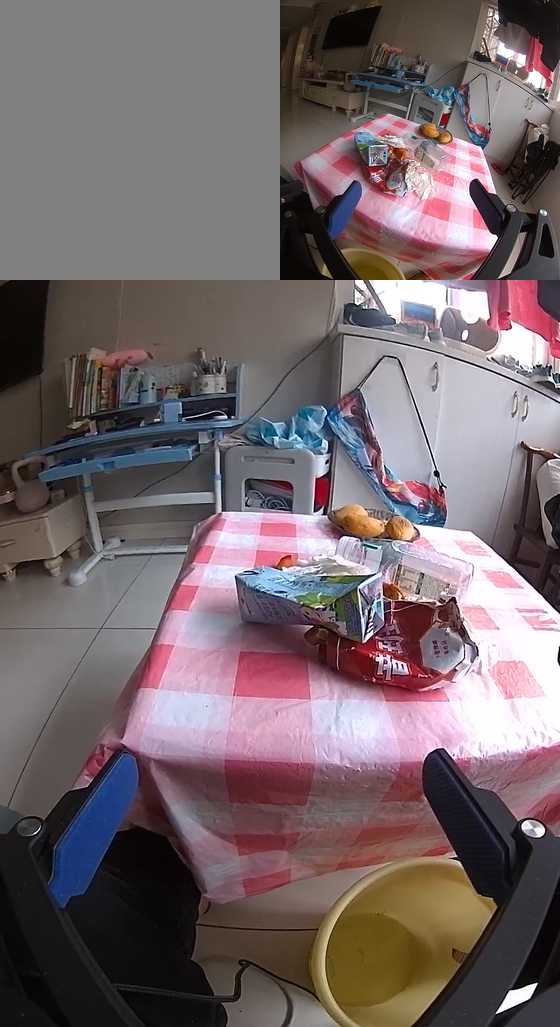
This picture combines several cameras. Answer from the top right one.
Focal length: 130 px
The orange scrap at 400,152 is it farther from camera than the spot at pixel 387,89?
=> No
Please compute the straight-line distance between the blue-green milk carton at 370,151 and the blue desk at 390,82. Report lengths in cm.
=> 104.5cm
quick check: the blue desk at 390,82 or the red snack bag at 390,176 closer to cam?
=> The red snack bag
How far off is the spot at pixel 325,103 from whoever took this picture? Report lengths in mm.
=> 1506mm
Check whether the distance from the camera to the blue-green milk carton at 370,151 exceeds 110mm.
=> Yes
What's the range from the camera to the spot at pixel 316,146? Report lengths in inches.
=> 33.4in
